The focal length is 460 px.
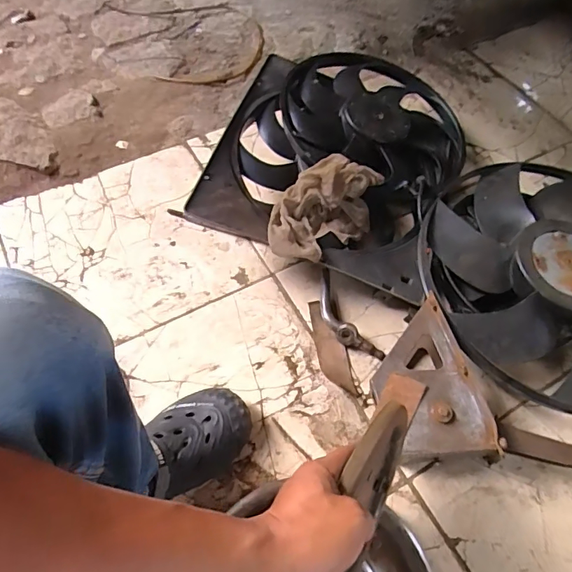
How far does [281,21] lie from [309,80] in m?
0.421

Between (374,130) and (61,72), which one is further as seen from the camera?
(61,72)

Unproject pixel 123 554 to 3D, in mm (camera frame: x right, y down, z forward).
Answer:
(-86, 142, 245)

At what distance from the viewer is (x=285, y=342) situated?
0.749 metres

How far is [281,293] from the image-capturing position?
0.796 metres

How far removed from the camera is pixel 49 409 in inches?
11.01

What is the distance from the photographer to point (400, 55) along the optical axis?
1.073 m

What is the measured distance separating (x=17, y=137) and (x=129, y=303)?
1.401 ft

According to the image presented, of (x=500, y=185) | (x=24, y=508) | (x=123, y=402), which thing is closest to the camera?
(x=24, y=508)

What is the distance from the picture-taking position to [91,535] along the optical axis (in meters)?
0.241

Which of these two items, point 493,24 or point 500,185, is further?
point 493,24

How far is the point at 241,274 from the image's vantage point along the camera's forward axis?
32.03 inches

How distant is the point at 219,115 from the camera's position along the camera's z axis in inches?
39.36

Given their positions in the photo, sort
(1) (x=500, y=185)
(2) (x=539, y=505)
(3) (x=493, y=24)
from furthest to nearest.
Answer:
(3) (x=493, y=24), (1) (x=500, y=185), (2) (x=539, y=505)

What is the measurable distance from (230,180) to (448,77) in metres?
0.622

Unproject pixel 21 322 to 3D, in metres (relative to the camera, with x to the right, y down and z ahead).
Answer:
(-0.150, 0.021, 0.266)

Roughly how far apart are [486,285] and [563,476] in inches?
11.49

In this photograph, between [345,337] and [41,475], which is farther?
[345,337]

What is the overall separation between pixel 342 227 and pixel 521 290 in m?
0.303

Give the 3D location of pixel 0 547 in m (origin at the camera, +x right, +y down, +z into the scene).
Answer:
(-0.132, 0.121, 0.217)

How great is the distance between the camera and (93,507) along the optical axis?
0.250 meters

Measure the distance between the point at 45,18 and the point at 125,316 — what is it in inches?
32.05

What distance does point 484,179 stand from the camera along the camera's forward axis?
31.30 inches
